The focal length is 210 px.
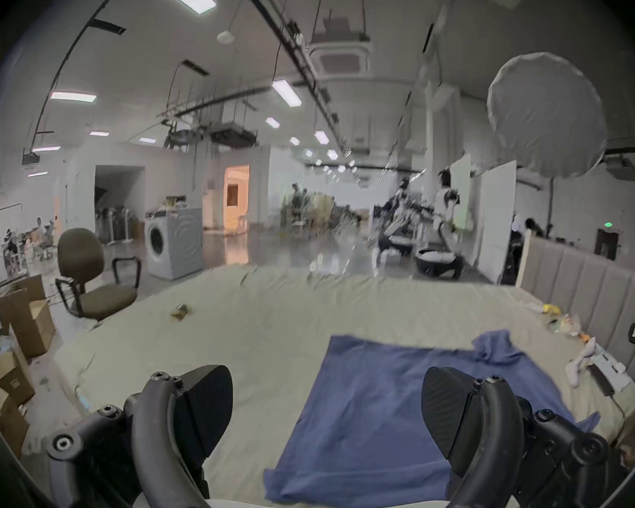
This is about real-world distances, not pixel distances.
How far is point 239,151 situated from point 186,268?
614.1 cm

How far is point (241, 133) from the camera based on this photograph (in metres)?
6.125

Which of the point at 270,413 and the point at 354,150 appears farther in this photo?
the point at 354,150

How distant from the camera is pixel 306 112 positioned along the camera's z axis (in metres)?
6.514

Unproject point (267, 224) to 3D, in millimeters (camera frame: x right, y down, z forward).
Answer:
(-1719, -1017, 7171)

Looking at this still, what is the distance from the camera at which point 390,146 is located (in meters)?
7.144

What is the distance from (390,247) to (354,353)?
147.20 inches

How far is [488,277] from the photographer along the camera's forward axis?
2567 millimetres

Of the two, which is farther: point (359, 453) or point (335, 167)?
point (335, 167)

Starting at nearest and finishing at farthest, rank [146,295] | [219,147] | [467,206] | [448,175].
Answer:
[146,295], [448,175], [467,206], [219,147]

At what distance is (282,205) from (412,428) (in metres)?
7.575

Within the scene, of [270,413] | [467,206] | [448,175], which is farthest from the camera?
[467,206]

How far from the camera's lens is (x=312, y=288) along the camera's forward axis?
955mm

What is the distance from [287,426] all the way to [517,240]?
469.8 cm

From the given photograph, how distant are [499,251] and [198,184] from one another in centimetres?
838.6

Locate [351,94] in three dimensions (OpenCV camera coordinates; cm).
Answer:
(107.6, -550.0, 605.1)

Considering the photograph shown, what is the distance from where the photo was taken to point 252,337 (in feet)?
1.853

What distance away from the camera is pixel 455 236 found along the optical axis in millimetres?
2759

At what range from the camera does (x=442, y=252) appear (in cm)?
278.9

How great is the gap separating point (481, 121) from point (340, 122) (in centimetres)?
509.9

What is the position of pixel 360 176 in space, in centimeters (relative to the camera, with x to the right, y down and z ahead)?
(152.2, -280.9, 730.5)

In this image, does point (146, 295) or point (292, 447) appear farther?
point (146, 295)

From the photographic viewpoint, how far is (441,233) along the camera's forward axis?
279.4 cm
